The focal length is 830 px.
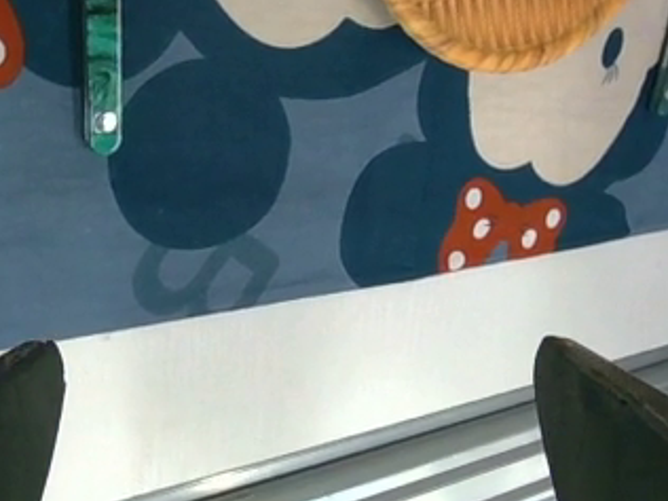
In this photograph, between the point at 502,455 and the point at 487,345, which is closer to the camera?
the point at 487,345

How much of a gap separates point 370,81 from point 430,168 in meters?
0.054

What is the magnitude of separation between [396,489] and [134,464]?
154 millimetres

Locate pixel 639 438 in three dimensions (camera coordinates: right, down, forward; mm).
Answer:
(38, 23, 105)

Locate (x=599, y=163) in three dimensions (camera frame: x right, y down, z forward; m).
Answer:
(0.135, -0.044, 0.429)

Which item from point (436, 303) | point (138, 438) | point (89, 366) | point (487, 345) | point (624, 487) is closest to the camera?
point (624, 487)

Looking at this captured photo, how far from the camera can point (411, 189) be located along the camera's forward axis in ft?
1.189

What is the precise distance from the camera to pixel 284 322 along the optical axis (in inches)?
13.77

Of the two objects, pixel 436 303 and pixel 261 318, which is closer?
pixel 261 318

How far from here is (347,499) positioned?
412 millimetres

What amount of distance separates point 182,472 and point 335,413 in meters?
0.078

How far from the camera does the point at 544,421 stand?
0.146 metres

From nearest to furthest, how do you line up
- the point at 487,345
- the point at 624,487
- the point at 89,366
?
the point at 624,487 < the point at 89,366 < the point at 487,345

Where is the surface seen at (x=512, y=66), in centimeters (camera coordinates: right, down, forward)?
(7.3, -7.5, 34.2)

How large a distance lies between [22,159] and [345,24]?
0.130 m

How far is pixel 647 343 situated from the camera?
515 mm

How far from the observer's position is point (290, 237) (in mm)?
335

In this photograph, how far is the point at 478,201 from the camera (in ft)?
1.274

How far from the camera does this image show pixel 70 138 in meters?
0.271

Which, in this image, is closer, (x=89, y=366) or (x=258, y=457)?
(x=89, y=366)

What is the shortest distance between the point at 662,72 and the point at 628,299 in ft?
0.435

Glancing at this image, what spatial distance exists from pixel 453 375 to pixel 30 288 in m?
0.225

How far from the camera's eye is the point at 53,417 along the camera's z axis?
0.142 m
